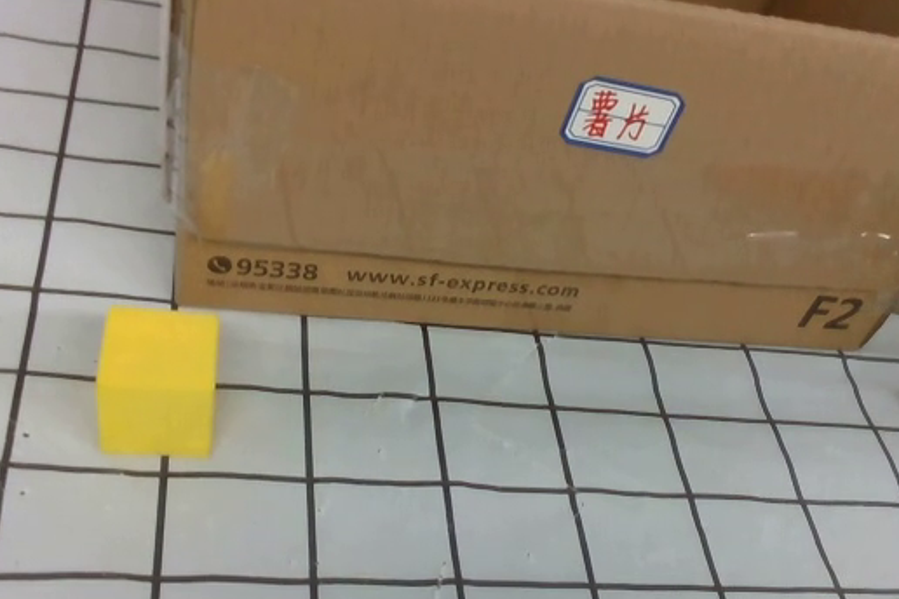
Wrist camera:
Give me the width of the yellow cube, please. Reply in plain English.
Approximately 0.035 metres.

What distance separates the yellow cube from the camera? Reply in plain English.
Approximately 0.343 metres.

